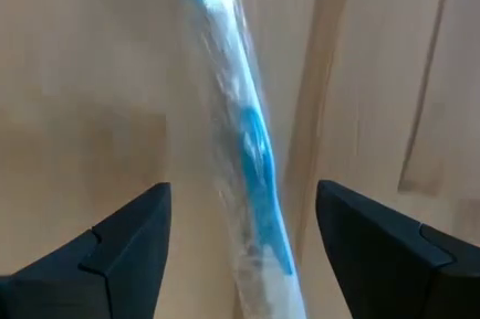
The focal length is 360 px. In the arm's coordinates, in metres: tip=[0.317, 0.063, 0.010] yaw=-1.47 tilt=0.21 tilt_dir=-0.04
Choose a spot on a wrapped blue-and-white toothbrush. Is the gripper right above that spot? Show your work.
Wrapped blue-and-white toothbrush: pixel (236, 153)
Where the gripper would land: (244, 180)
Error right in the picture ~ -0.003 m
Error up in the picture ~ 0.009 m
Picture right, in the arm's axes = (cos(yaw), sin(yaw)) = (cos(-1.47), sin(-1.47)) = (0.101, -0.995)
Picture up, in the arm's axes = (-sin(yaw), cos(yaw)) = (0.995, 0.101)
Move = error right * picture right + error up * picture up = -0.003 * (0.101, -0.995) + 0.009 * (0.995, 0.101) = (0.009, 0.004) m
Target = tip + move = (0.317, 0.063) + (0.009, 0.004) = (0.326, 0.067) m
Distance to move = sqrt(0.009**2 + 0.004**2) = 0.010 m
Lined up (within 0.02 m)? 0.010 < 0.02, so yes
